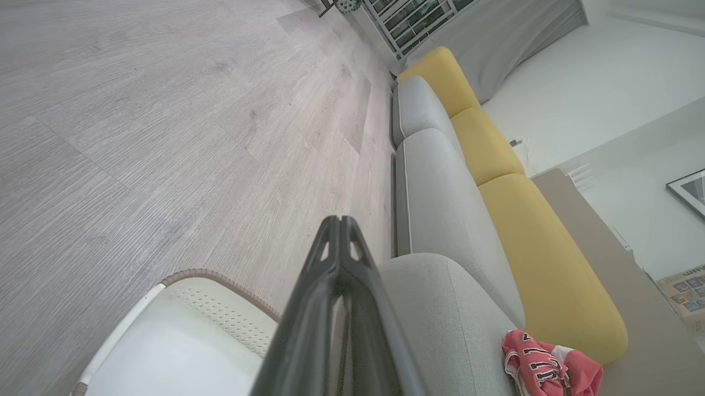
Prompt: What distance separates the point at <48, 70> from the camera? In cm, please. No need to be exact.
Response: Its depth is about 45cm.

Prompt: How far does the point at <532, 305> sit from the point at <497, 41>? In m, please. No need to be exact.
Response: I get 3.07m.

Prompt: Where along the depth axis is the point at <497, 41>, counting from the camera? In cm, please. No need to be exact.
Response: It's roughly 312cm from the lens.

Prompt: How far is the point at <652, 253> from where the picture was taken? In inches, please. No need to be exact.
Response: The depth is 63in.

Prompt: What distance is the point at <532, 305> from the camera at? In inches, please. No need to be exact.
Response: Roughly 49in from the viewpoint.

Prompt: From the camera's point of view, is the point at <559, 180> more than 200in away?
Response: No.

